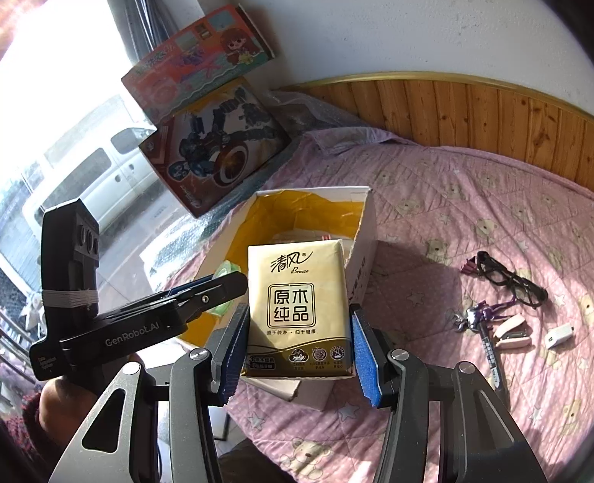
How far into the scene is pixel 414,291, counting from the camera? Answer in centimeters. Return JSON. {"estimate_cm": 33.8}
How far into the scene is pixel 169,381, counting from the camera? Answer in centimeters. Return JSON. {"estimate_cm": 6.4}
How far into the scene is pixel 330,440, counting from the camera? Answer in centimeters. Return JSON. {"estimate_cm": 22.1}
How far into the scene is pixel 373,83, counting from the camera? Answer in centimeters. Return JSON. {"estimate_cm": 59.3}
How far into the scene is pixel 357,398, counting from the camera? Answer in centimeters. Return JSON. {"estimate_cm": 25.4}
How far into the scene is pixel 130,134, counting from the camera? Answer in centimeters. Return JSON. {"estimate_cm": 330.7}
